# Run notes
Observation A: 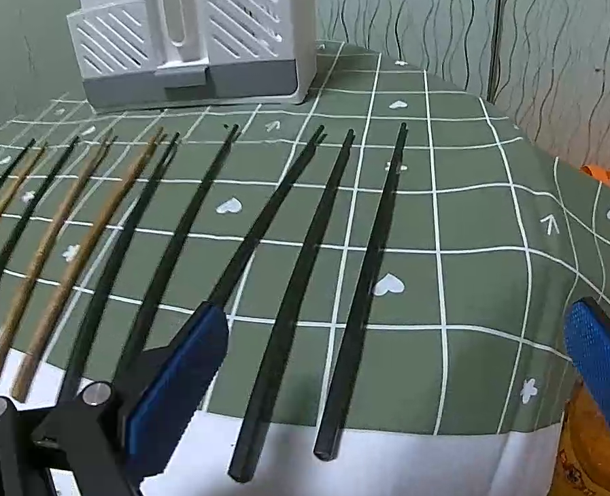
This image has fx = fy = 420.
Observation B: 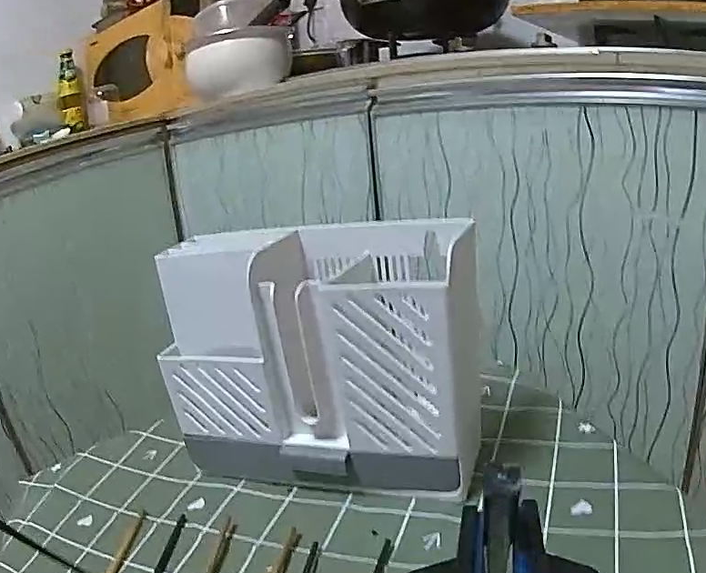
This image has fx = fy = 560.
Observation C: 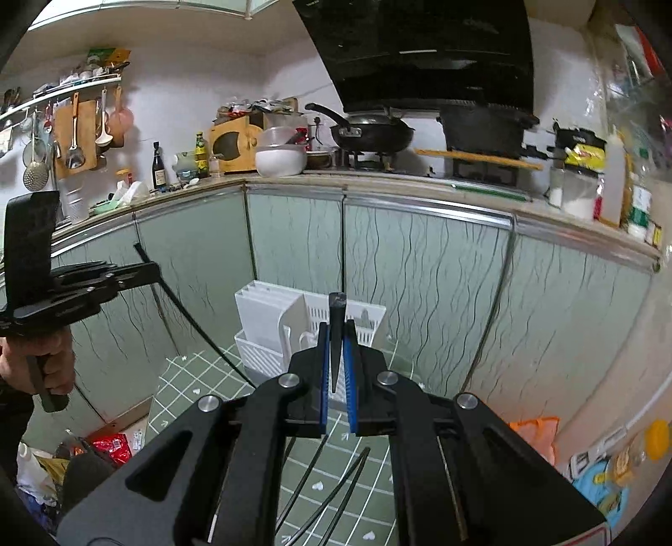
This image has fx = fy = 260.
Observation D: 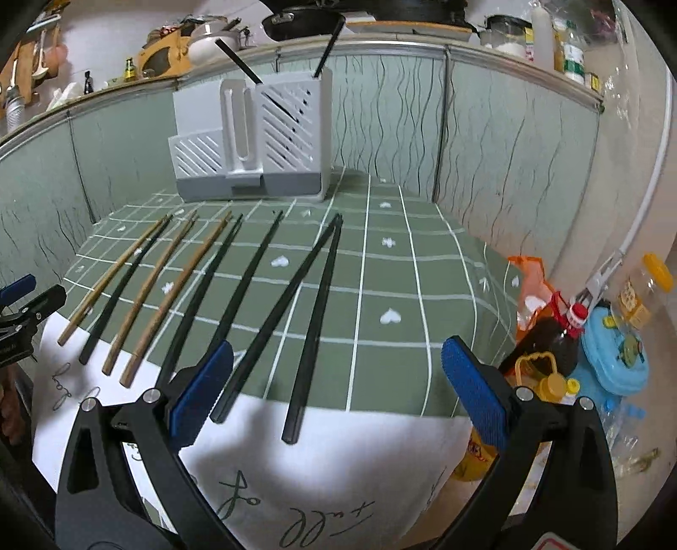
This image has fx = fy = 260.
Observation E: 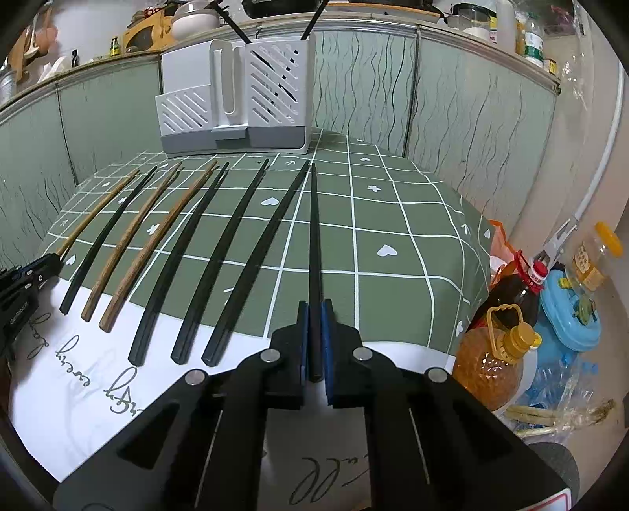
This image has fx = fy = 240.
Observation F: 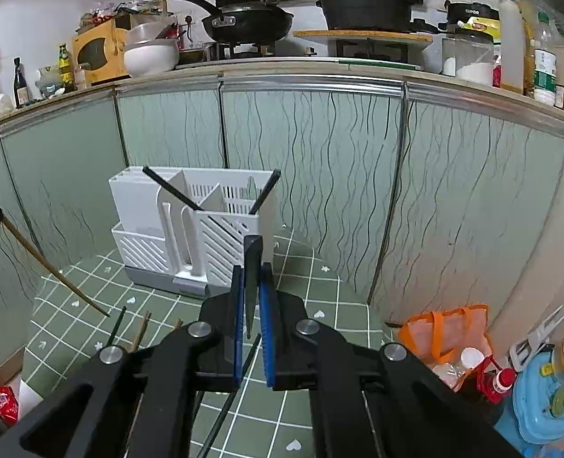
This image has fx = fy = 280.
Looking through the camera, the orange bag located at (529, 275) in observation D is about 522 millimeters away.
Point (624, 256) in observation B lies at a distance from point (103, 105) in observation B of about 1231 millimeters.
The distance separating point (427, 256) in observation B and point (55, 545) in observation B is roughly 381 millimeters.
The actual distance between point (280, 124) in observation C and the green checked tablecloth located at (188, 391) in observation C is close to 1167 millimeters.
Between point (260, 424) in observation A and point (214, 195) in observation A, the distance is 151 millimeters.
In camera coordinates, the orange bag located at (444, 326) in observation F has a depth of 567 millimeters.
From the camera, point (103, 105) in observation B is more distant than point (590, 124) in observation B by 674 millimeters.
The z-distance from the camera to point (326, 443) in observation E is 77 millimeters.
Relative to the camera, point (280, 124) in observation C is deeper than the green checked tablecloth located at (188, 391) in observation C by 685 millimeters.
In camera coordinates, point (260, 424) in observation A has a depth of 155 millimeters.
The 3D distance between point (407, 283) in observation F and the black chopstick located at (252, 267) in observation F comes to 705 millimeters.
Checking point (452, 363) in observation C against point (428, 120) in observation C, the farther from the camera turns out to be point (428, 120) in observation C.
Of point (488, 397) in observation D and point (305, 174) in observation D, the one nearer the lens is point (488, 397) in observation D.
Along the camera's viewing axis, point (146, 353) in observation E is 100 millimeters out.
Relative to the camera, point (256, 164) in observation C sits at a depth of 847 millimeters.
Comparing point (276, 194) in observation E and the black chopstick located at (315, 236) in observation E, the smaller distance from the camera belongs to the black chopstick located at (315, 236) in observation E.
